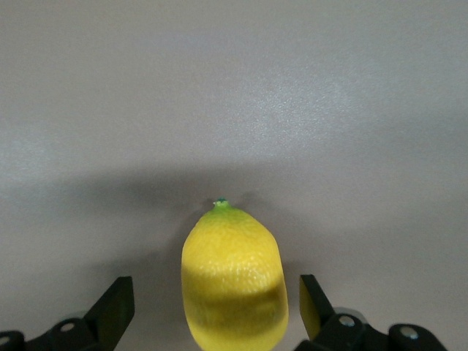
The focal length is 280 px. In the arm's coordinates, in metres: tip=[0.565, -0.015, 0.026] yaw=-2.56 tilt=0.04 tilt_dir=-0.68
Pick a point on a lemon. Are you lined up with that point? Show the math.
Lemon: at (235, 273)
Where the gripper would land: (217, 279)
Gap right in the image ~ 0.011 m
Gap up in the image ~ 0.015 m
Image right, in the arm's axes = (cos(yaw), sin(yaw)) = (cos(-2.56), sin(-2.56)) = (-0.836, -0.549)
Image up, in the arm's axes = (-sin(yaw), cos(yaw)) = (0.549, -0.836)
Move = gap right * image right + gap up * image up = 0.011 * (-0.836, -0.549) + 0.015 * (0.549, -0.836) = (-0.001, -0.019) m
New position = tip + move = (0.565, -0.015) + (-0.001, -0.019) = (0.564, -0.034) m
Length of the move = sqrt((-0.001)**2 + (-0.019)**2) = 0.019 m
Lined up (within 0.02 m)? 0.019 < 0.02, so yes
